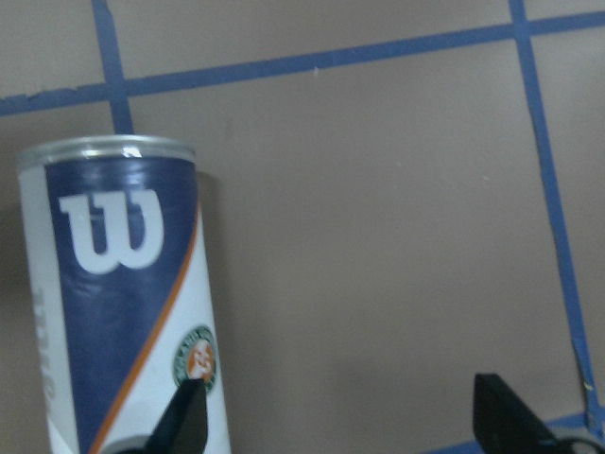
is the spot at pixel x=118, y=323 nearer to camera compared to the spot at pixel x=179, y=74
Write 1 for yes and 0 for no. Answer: 1
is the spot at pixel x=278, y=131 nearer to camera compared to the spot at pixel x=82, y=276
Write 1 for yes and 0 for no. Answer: 0
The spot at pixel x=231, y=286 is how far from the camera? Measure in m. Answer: 0.241m from the camera.
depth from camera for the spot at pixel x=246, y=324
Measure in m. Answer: Somewhere near 0.241m.
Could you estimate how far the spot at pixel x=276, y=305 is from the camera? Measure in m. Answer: The spot at pixel x=276, y=305 sits about 0.243m away.
